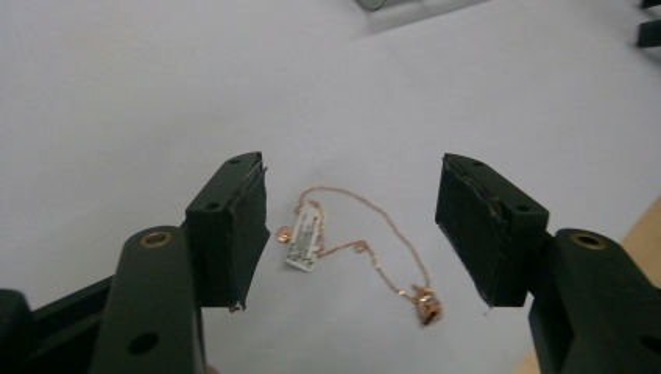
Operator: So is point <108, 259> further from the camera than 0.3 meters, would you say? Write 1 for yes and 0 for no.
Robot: 0
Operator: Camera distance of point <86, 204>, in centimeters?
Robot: 14 centimeters from the camera.
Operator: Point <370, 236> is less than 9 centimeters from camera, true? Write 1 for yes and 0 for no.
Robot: 0
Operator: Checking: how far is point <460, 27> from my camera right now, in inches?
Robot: Around 11 inches.
